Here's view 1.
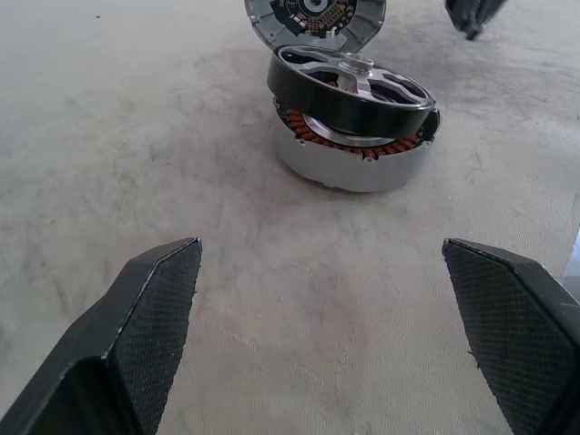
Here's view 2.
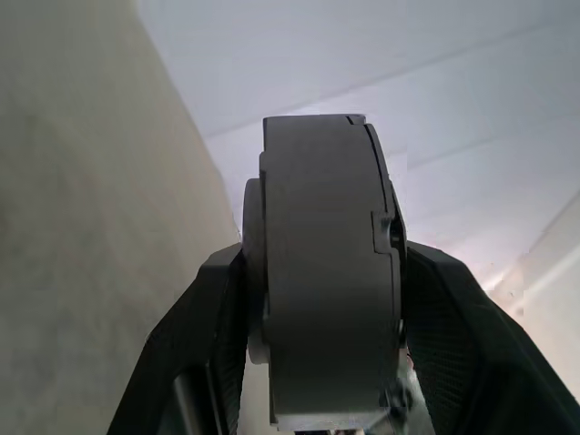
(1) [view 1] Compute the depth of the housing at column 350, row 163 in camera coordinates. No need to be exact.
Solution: 17 cm
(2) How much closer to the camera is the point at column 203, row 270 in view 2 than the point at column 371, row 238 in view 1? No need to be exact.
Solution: 9 cm
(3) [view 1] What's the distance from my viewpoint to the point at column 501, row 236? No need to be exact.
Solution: 18 cm
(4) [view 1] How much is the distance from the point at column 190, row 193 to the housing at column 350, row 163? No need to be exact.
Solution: 8 cm
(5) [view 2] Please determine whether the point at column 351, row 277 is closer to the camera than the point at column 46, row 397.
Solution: yes
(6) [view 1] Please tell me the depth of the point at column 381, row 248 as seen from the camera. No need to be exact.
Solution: 17 cm
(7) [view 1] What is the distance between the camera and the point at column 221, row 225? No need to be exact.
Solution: 17 cm
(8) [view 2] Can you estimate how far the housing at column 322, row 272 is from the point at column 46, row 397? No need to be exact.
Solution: 13 cm
